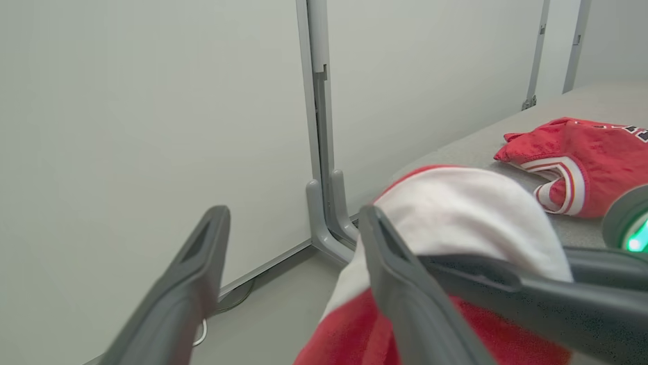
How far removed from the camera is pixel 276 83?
691 millimetres

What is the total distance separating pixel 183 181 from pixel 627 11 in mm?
1455

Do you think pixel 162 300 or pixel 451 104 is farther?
pixel 451 104

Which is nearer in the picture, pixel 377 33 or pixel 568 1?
pixel 377 33

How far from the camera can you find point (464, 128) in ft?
4.007

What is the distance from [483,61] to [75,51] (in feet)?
3.747

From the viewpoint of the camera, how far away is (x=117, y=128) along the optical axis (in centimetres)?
52.6

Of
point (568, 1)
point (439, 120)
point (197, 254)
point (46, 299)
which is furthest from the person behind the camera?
point (568, 1)

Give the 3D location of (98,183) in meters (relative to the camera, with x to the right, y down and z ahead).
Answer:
(-0.366, 0.001, 0.529)

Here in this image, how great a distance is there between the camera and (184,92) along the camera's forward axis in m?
0.579

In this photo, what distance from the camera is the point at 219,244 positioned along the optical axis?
3.47 inches

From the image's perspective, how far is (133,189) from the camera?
567 millimetres

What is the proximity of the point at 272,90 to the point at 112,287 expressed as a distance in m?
0.482

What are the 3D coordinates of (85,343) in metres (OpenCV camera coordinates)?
(-0.438, 0.298, 0.584)

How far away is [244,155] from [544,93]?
1347mm

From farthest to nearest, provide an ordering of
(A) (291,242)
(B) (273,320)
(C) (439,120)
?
(C) (439,120) > (A) (291,242) > (B) (273,320)

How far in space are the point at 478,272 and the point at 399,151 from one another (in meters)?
0.954

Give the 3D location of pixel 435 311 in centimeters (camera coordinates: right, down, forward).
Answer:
(2.2, 2.5, 6.7)

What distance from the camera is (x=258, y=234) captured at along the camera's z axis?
0.775 metres

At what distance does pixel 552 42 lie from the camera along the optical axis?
4.417 feet

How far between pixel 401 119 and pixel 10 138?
857 millimetres

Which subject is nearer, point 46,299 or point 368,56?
point 46,299

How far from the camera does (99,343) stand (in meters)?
0.599
